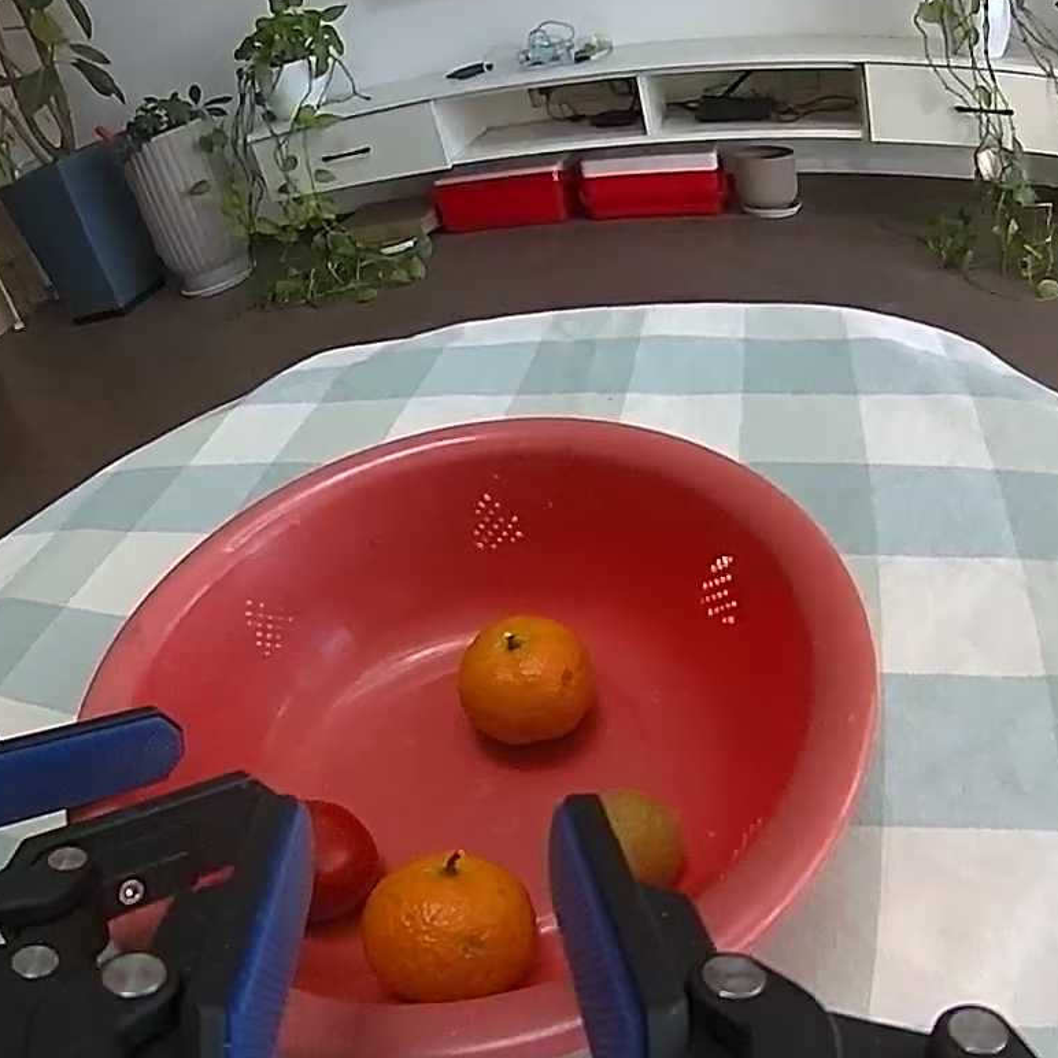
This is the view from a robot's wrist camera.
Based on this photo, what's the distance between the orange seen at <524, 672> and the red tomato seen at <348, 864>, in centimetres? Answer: The distance separating the orange seen at <524, 672> and the red tomato seen at <348, 864> is roughly 7 centimetres.
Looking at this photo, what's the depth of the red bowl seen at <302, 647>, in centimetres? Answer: Relative to the camera, the red bowl seen at <302, 647> sits at a depth of 26 centimetres.
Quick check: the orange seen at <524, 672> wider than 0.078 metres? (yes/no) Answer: No.
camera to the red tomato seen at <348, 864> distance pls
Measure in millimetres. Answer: The range from the camera to the red tomato seen at <348, 864> is 201 millimetres.
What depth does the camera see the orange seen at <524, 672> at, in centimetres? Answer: The distance from the camera to the orange seen at <524, 672> is 22 centimetres.
